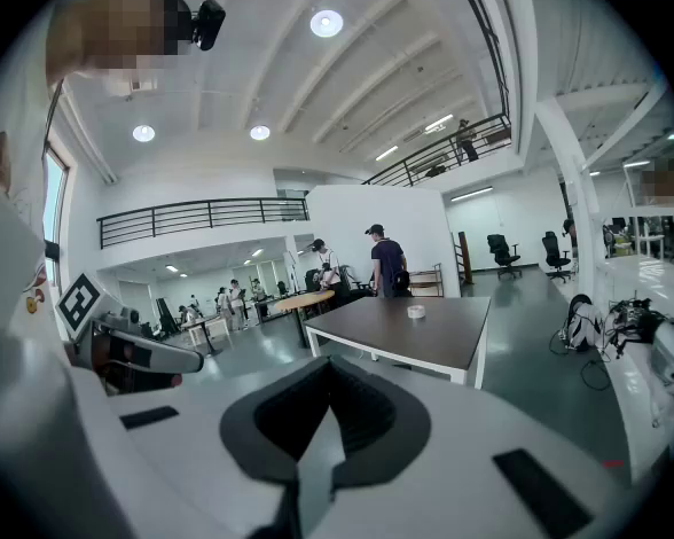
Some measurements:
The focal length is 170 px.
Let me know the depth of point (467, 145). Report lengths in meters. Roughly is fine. Around 3.5 m.
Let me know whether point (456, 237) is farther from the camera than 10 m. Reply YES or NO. NO
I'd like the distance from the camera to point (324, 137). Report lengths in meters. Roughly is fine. That's 6.4 m.
